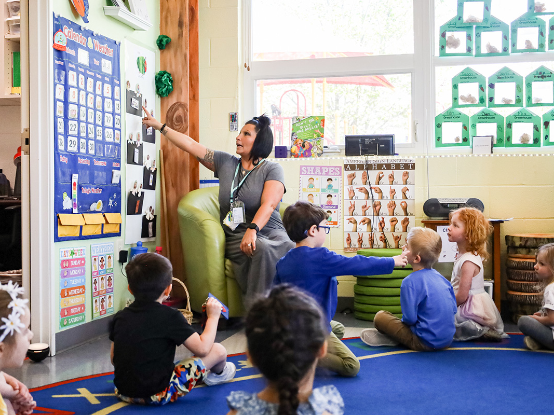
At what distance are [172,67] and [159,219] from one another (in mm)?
1112

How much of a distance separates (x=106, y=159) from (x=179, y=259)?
3.41 ft

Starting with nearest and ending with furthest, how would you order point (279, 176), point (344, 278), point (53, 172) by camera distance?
point (53, 172) < point (279, 176) < point (344, 278)

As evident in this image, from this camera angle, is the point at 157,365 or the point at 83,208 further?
the point at 83,208

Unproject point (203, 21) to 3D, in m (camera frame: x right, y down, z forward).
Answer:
(-0.58, -1.47, 4.35)

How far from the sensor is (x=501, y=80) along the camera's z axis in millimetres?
4095

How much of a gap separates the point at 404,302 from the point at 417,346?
0.81 feet

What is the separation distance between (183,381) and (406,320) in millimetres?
1264

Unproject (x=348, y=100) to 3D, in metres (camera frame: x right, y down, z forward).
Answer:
(0.56, -0.84, 4.33)

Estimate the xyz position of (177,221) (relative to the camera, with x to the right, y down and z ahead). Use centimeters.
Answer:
(-71, 10, 397)

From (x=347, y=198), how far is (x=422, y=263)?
4.63 ft

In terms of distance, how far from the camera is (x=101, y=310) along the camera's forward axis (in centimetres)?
322

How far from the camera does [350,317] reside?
3.87 metres

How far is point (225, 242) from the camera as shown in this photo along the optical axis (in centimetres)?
338

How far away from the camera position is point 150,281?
1903mm

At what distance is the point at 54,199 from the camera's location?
2.78m

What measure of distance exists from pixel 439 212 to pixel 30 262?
8.52ft

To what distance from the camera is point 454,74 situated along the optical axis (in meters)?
4.18

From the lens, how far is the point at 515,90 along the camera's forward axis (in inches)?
161

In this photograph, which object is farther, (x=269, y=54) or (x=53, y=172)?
(x=269, y=54)

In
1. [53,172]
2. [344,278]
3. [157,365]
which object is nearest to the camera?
[157,365]

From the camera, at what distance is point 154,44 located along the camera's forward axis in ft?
12.9

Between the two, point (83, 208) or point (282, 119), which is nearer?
point (83, 208)
